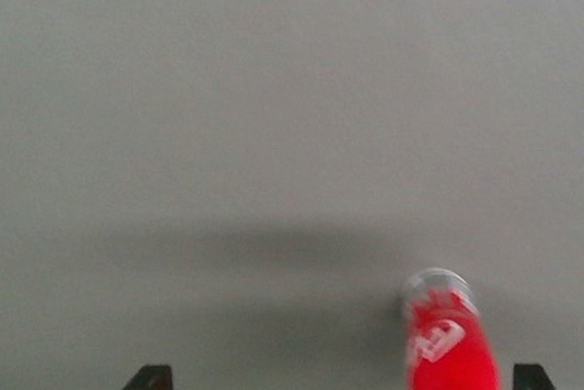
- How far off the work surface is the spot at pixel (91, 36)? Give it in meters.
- 0.000 m.
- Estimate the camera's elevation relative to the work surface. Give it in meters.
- 0.397 m.
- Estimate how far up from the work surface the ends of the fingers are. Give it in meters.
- 0.258 m.
